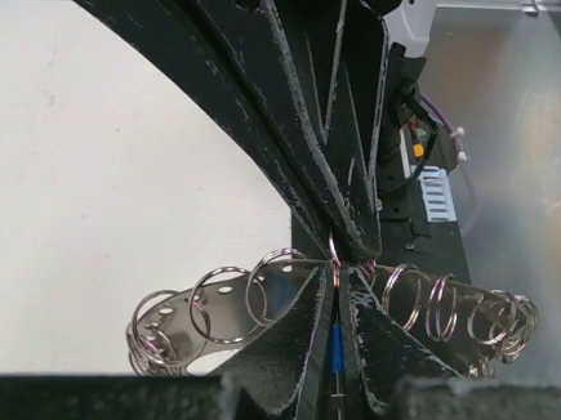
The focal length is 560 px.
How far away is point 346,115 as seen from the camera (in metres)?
0.17

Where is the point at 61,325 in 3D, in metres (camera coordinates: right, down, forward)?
(-0.182, 0.097, 0.494)

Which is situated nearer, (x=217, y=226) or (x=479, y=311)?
(x=479, y=311)

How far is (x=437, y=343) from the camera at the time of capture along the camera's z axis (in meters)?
0.18

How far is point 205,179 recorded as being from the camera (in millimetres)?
577

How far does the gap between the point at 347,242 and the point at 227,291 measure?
4.0 cm

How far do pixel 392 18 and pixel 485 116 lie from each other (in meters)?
0.23

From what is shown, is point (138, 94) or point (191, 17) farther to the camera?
point (138, 94)

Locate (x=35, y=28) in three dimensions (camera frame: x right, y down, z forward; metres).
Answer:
(-0.290, -0.217, 0.705)

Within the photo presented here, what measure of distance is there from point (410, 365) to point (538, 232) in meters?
0.52

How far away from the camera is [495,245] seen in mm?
535

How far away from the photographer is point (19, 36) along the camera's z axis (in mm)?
699

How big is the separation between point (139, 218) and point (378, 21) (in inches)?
16.15

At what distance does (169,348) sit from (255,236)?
1.184 feet

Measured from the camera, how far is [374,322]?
0.10 m

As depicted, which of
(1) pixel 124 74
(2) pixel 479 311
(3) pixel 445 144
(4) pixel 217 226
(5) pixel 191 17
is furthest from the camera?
(1) pixel 124 74

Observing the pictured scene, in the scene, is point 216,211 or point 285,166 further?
point 216,211

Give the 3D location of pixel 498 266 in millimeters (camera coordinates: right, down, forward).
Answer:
(211, 54, 521)

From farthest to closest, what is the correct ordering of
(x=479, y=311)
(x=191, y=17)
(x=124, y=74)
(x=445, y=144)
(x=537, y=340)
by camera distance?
(x=124, y=74), (x=445, y=144), (x=537, y=340), (x=479, y=311), (x=191, y=17)

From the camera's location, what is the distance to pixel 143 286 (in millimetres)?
513

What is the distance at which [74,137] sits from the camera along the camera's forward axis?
2.005 feet

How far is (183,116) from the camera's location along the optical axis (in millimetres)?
625

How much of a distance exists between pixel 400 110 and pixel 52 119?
0.37 metres
